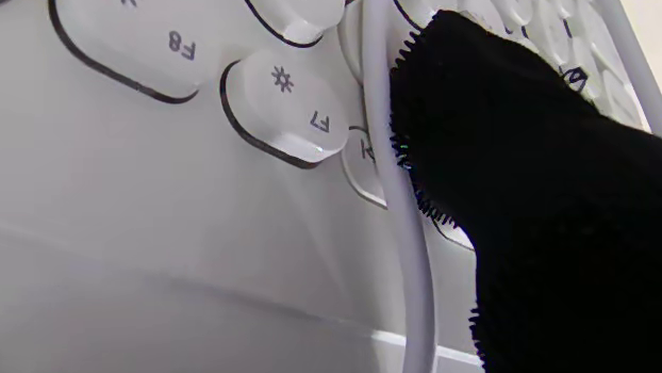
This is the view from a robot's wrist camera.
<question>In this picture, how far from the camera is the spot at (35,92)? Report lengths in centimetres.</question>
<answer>About 6.8 centimetres from the camera.</answer>
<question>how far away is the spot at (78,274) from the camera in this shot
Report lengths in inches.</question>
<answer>Maybe 2.6 inches.</answer>
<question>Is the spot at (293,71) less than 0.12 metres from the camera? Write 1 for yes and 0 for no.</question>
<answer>1</answer>
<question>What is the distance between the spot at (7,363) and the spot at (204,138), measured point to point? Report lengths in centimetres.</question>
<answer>About 4.0 centimetres apart.</answer>
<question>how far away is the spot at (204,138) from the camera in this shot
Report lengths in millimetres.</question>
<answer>About 84 millimetres.</answer>
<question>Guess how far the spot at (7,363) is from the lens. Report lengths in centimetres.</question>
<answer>5.7 centimetres.</answer>
